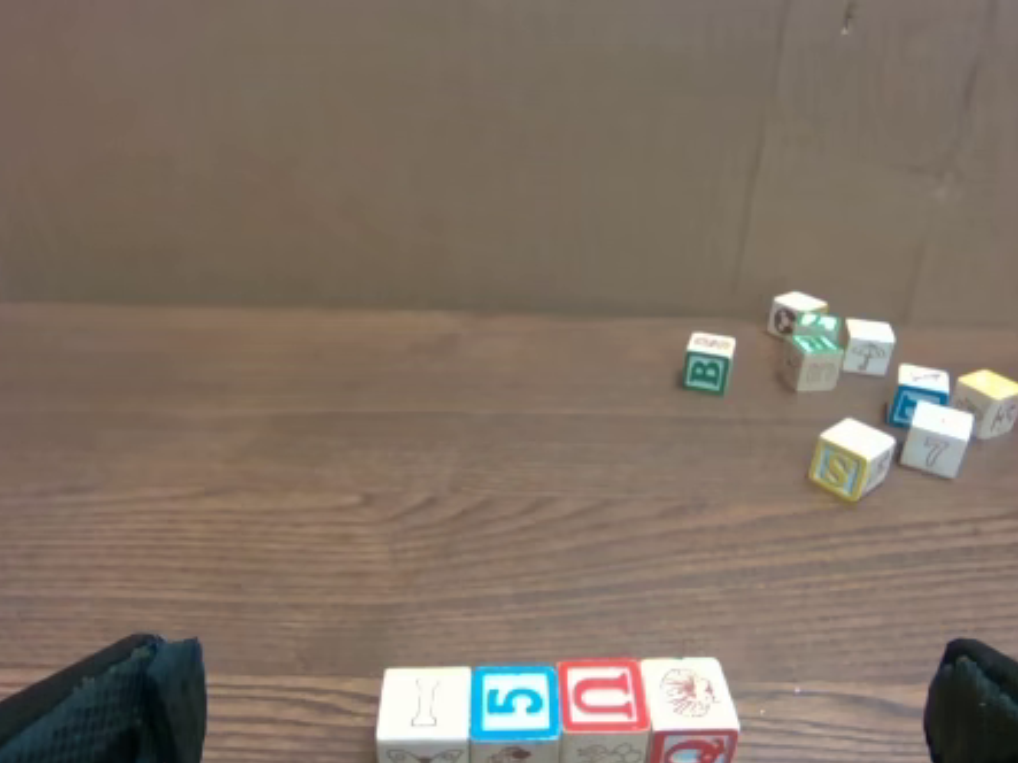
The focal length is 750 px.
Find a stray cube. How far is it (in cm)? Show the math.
Position in the image: (690, 704)
Edge pixels: (653, 722), (736, 718)
Size in the image = √((736 - 653)² + (722 - 718)²) = 83 px
True size ≈ 2.8 cm
Depth = focal length × true size / size in the image = 750 × 2.8 / 83 = 25.3 cm
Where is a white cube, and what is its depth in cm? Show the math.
Position in the image: (941, 428)
Edge pixels: (928, 472), (947, 408)
Size in the image = √((947 - 928)² + (472 - 408)²) = 67 px
True size ≈ 3.8 cm
Depth = focal length × true size / size in the image = 750 × 3.8 / 67 = 42.5 cm
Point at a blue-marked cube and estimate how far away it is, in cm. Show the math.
Position in the image: (518, 699)
Edge pixels: (472, 729), (559, 729)
Size in the image = 559 - 472 = 87 px
True size ≈ 2.9 cm
Depth = focal length × true size / size in the image = 750 × 2.9 / 87 = 25.0 cm
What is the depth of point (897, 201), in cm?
57.4
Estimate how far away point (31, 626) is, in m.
0.32
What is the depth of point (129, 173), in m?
0.59
